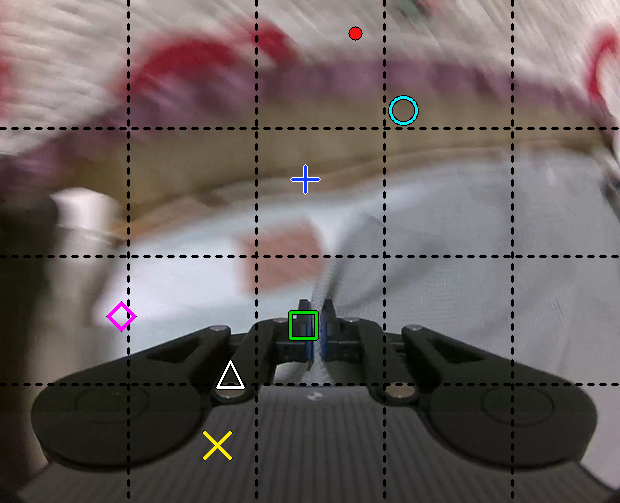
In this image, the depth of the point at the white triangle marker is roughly 6.4 centimeters.
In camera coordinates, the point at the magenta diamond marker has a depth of 20.7 centimeters.
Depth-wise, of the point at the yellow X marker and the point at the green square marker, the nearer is the point at the yellow X marker.
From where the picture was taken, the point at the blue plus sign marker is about 32.4 centimeters away.
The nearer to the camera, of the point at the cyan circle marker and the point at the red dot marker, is the point at the red dot marker.
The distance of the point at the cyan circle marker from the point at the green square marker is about 26.1 centimeters.
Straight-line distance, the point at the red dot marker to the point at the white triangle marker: 28.0 centimeters.
